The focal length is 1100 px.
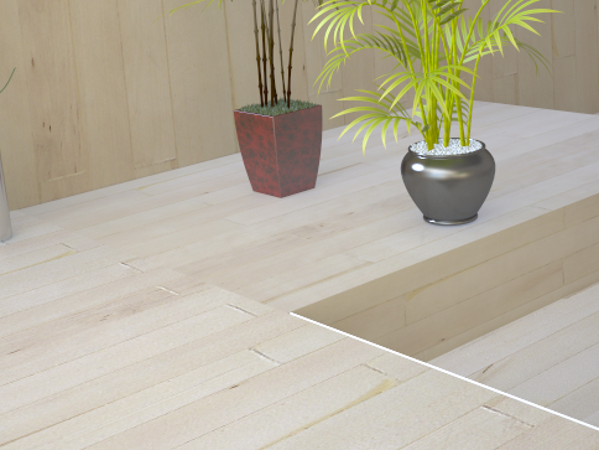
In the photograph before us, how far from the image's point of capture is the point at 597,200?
3.22 m

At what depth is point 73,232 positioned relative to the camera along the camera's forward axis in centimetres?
322

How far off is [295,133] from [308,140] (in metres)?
0.07

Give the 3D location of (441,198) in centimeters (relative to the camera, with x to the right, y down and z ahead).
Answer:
(38, -7, 295)

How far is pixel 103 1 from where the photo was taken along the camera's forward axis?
3.56 metres

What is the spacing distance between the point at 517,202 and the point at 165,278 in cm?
106

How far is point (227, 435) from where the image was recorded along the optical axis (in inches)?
77.9

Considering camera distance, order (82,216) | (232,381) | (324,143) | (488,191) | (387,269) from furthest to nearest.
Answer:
1. (324,143)
2. (82,216)
3. (488,191)
4. (387,269)
5. (232,381)

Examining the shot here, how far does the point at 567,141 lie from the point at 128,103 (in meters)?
1.53

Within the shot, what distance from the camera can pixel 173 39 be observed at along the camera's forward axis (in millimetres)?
3774

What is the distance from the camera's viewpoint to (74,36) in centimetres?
352

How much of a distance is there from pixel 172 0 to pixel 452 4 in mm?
1319

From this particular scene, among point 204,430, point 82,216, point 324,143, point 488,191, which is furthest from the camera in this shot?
point 324,143

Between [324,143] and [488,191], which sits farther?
[324,143]

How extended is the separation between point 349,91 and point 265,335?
6.99 ft

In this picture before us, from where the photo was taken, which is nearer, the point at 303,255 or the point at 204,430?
the point at 204,430

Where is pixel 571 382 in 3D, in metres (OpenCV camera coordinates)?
(0.64, 0.37, 2.68)

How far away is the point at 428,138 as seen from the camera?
9.80 feet

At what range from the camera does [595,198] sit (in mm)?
3218

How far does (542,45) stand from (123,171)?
2322mm

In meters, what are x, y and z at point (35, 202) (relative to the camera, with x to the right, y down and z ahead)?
(-0.85, -0.07, 3.55)

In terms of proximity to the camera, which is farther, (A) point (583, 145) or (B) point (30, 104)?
(A) point (583, 145)

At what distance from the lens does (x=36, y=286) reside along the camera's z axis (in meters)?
2.79
